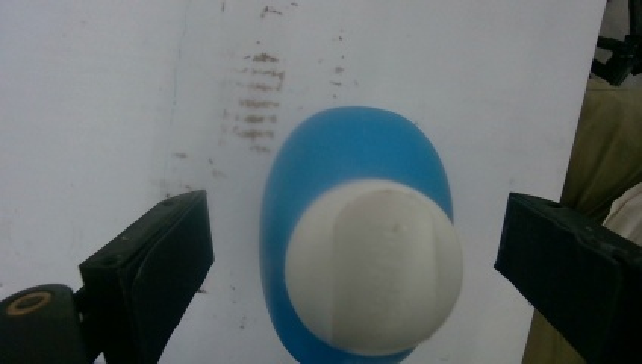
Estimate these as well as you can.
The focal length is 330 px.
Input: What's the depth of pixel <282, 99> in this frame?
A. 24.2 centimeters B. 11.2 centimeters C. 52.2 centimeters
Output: A
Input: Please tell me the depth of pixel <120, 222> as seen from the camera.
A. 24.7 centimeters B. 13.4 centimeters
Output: A
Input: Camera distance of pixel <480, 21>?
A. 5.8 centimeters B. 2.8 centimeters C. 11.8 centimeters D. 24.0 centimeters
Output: D
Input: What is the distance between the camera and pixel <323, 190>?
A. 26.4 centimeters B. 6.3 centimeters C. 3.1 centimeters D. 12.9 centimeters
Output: B
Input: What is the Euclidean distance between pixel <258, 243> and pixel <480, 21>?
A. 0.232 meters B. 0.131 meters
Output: A
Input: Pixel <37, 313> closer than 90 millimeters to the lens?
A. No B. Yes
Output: B
